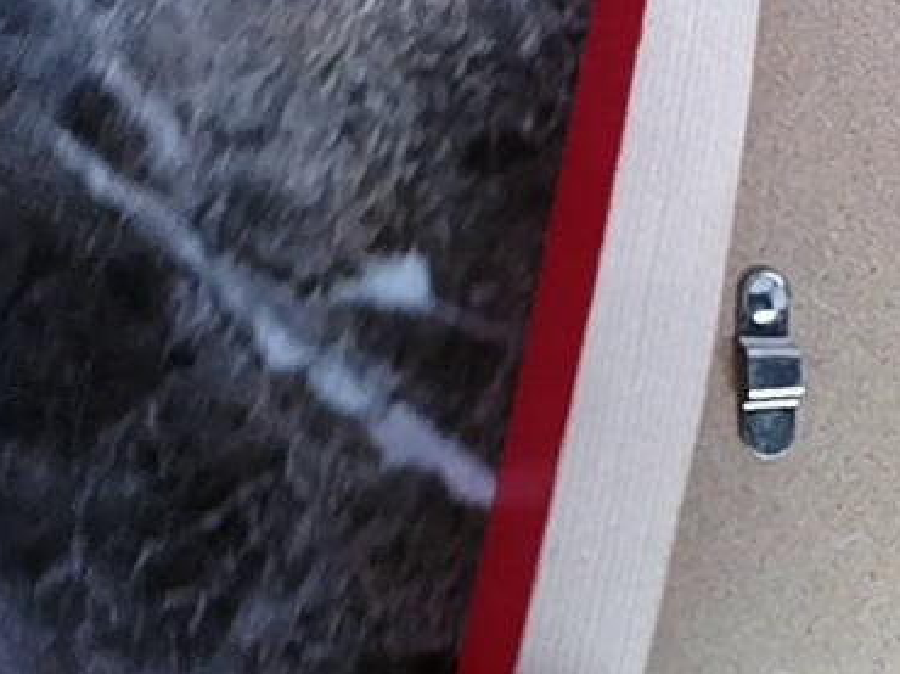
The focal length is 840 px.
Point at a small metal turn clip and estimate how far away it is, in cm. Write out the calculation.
Pixel: (767, 363)
Edges: (766, 268), (773, 458)
Span in the image = √((773 - 766)² + (458 - 268)²) = 190 px
Real span ≈ 2.5 cm
Distance = focal length × real span / span in the image = 840 × 2.5 / 190 = 11.1 cm
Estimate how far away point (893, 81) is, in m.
0.116
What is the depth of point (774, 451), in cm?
10.6
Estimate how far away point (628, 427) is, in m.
0.087
